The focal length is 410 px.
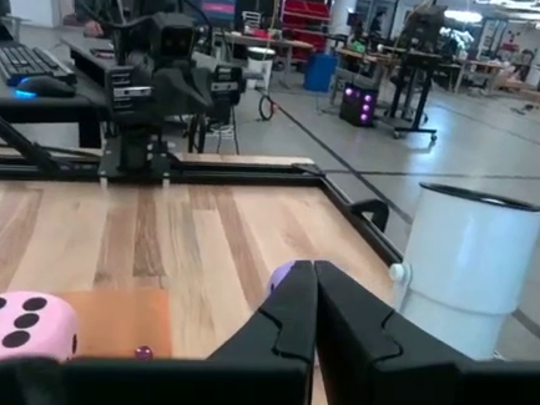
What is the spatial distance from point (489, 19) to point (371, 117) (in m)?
2.249

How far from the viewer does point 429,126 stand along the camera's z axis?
17.141ft

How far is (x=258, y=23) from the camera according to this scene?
15.861 feet

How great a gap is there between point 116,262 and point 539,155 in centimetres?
558.8

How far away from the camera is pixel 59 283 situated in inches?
18.45

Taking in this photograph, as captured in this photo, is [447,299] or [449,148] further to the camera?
[449,148]

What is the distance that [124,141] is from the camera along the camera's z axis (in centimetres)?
72.7

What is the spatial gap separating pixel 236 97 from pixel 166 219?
0.220 meters

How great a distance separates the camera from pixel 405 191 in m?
3.284

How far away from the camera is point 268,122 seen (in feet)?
15.401

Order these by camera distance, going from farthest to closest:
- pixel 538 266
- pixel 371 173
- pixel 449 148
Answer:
1. pixel 449 148
2. pixel 371 173
3. pixel 538 266

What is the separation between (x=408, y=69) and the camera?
4.638m

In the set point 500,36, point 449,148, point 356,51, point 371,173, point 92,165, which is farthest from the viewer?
point 500,36

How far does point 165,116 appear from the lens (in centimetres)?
51.5

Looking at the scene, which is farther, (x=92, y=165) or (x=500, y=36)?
(x=500, y=36)

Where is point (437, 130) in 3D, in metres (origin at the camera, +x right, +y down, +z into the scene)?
(2.130, -0.921, 5.127)

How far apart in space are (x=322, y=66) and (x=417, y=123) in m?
1.585

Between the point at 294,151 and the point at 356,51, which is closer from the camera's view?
the point at 294,151

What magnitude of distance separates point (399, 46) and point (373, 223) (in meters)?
4.379

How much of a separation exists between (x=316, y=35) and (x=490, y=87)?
2.558 metres

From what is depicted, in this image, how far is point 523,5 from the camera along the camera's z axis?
5153 millimetres

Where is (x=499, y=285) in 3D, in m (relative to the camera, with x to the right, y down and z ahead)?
(0.195, 0.071, 0.338)

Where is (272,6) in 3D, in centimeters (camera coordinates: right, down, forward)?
(3.0, -230.9, 478.6)
